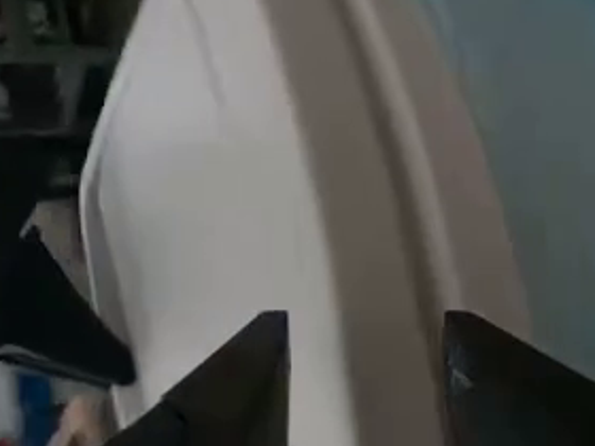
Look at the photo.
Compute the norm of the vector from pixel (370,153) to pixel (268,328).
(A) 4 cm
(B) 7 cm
A
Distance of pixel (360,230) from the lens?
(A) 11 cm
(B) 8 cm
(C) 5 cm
A
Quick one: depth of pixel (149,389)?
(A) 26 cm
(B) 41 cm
A
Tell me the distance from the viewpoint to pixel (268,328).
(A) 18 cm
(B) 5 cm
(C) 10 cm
C
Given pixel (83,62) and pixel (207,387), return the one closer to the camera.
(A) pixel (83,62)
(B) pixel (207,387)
B
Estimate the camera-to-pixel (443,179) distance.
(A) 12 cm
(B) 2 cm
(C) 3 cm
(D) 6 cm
A
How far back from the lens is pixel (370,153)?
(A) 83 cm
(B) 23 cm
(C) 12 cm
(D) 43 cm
C
